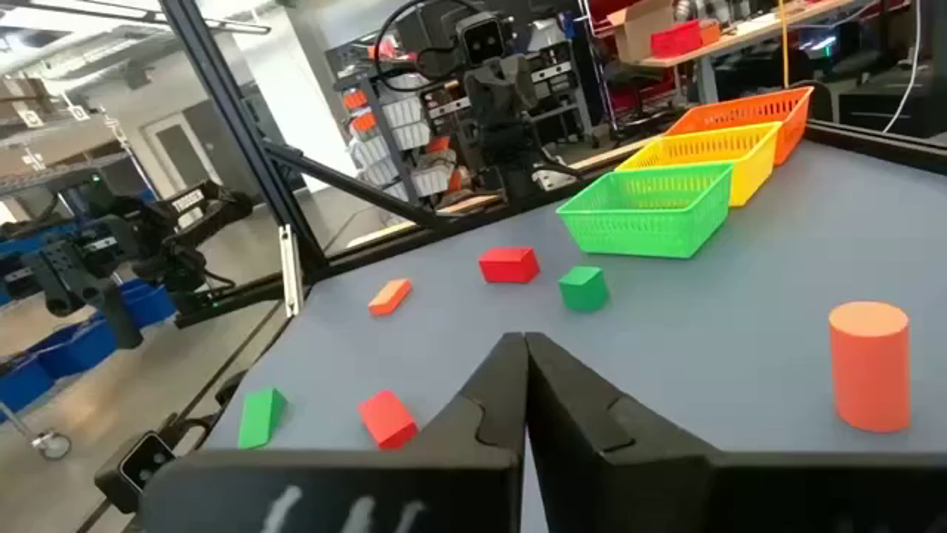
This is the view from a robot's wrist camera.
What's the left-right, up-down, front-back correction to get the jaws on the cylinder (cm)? 16.1 to the right, 5.6 down and 8.5 forward
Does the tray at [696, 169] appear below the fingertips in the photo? no
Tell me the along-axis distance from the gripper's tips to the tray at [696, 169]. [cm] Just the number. 38.9
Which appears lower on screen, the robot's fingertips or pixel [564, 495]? pixel [564, 495]
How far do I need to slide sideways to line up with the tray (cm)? 20.9 to the right
